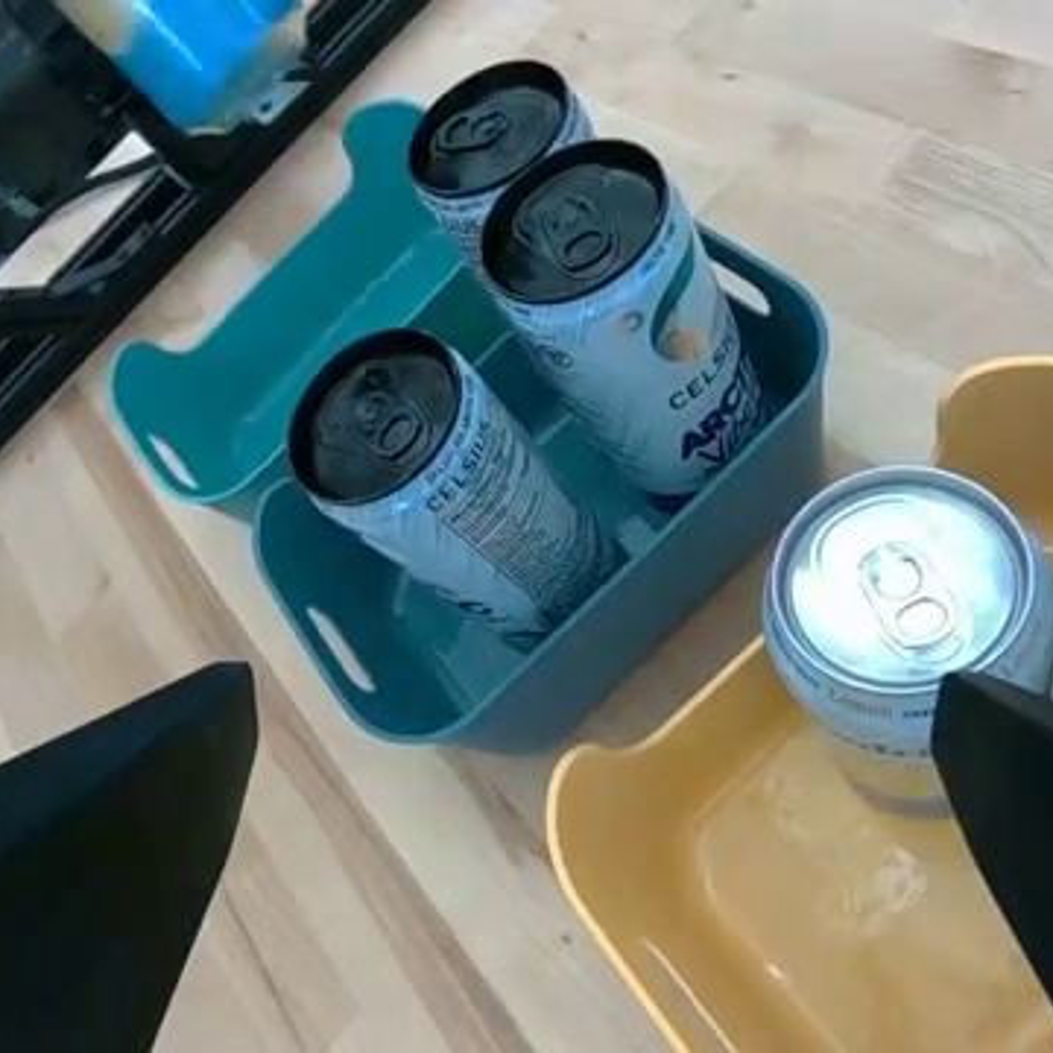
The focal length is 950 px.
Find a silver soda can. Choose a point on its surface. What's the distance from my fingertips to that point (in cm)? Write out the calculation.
Where the fingertips would meet: pixel (600, 694), depth: about 10.9 cm
Silver soda can: pixel (911, 586), depth: about 20.9 cm
Ahead = object depth - fingertip depth = 20.9 - 10.9 = 10.0 cm
Right of the fingertips: about 7.8 cm
Down from the fingertips: about -0.7 cm
Distance = sqrt(ahead^2 + right^2 + down^2) = sqrt(10.0^2 + 7.8^2 + (-0.7)^2) = 12.7 cm
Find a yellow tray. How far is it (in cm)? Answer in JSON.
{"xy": [788, 911], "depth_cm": 30.1}
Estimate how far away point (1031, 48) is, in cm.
40.8
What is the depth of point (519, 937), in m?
0.34
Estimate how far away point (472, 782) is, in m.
0.37
